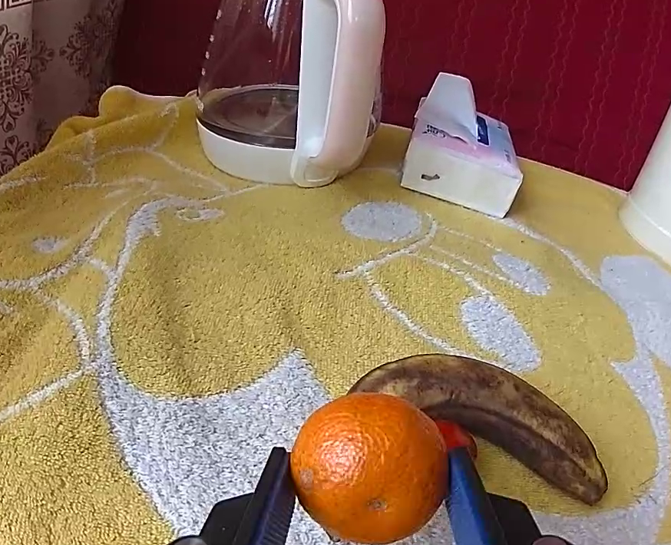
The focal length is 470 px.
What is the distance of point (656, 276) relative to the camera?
0.34 m

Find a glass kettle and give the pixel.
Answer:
(290, 55)

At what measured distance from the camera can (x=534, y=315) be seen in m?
0.26

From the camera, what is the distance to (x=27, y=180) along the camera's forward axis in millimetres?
277

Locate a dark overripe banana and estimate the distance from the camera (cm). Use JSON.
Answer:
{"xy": [497, 416], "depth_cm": 17.8}

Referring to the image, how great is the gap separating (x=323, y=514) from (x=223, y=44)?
12.75 inches

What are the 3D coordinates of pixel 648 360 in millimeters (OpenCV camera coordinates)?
(202, 51, 254)

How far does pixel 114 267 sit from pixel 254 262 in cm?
7.8

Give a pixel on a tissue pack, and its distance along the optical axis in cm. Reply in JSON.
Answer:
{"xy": [463, 155], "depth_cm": 35.1}

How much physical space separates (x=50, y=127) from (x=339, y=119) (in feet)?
2.00

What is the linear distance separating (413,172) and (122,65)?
0.81 meters

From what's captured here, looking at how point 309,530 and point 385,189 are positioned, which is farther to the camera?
point 385,189

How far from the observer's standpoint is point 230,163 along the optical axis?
352 mm

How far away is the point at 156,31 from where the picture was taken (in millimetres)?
836

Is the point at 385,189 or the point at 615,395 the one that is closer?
the point at 615,395

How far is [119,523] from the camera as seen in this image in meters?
0.14

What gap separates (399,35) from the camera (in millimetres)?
811

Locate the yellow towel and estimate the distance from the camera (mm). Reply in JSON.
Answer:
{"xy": [67, 447], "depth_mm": 153}

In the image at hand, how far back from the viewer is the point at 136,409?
0.17m

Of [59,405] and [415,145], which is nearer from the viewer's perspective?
[59,405]

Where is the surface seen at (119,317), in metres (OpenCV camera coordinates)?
(-0.103, 0.018, 0.207)

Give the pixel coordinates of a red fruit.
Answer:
[461, 435]
